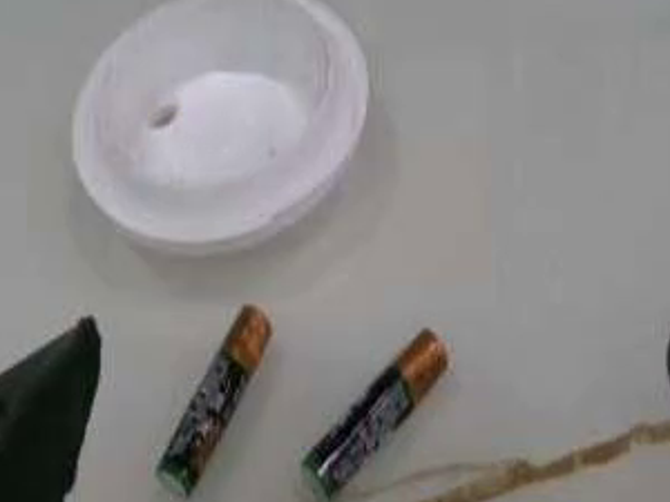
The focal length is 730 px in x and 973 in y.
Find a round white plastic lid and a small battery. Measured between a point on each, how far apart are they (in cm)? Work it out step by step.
Round white plastic lid: pixel (219, 114), depth ≈ 22.5 cm
Small battery: pixel (211, 407), depth ≈ 16.7 cm
Difference in the image plane ≈ 6.4 cm
Depth difference = 22.5 − 16.7 = 5.8 cm
Distance = √(difference in the image plane² + depth difference²) = √(6.4² + 5.8²) = 8.6 cm
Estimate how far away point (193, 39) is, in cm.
23.8
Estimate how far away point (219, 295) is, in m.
0.192
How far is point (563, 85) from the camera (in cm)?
21.5
